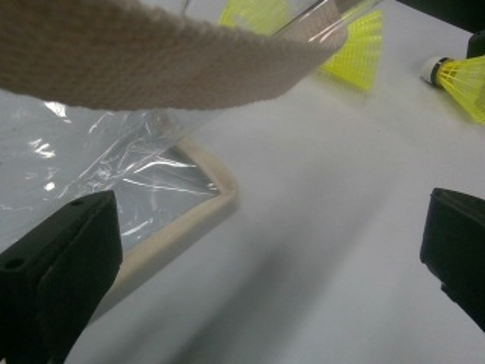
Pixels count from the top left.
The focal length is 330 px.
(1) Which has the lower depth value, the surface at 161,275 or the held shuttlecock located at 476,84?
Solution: Should be the surface at 161,275.
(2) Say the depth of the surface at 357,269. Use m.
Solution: Somewhere near 0.168 metres.
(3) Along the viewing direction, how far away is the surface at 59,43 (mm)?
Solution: Roughly 39 millimetres.
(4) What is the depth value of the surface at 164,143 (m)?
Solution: Somewhere near 0.184 metres.
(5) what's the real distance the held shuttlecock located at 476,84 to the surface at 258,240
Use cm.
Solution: Around 26.3 centimetres.
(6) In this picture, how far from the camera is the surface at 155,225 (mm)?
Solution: I'd say 156 millimetres.
